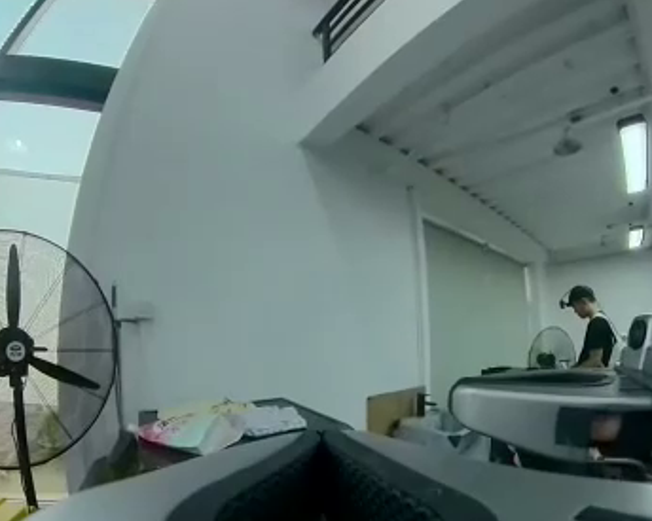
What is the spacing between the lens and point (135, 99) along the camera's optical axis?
1.231 m

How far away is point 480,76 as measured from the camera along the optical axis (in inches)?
60.15

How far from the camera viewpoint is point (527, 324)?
4329 mm

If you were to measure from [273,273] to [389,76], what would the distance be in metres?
1.195

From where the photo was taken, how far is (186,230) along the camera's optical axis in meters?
1.290

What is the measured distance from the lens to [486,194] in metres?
3.032

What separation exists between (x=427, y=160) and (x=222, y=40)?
1.875 meters

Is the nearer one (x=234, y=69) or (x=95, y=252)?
(x=95, y=252)

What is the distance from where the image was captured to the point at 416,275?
7.598 feet

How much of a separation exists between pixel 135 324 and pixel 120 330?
70 millimetres

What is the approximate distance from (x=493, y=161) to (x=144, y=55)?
2763mm

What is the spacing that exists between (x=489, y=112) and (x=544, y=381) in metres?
2.293

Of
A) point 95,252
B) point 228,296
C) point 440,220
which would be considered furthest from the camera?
point 440,220

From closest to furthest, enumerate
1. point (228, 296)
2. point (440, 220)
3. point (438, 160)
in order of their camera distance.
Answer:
point (228, 296) < point (438, 160) < point (440, 220)

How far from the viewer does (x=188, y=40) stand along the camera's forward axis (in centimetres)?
146.4

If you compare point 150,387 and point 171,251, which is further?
point 171,251

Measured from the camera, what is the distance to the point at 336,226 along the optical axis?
1.869 meters

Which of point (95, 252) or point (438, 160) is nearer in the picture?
point (95, 252)

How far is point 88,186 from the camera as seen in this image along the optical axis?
1.044 m

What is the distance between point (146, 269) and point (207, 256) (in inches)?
11.51

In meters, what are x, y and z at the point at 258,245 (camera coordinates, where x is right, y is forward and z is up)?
(-0.357, 1.504, 0.085)

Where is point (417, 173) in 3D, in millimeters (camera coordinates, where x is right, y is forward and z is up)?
(824, 2516, 794)

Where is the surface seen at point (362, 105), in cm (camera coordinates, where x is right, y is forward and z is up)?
(21.3, 155.7, 88.9)
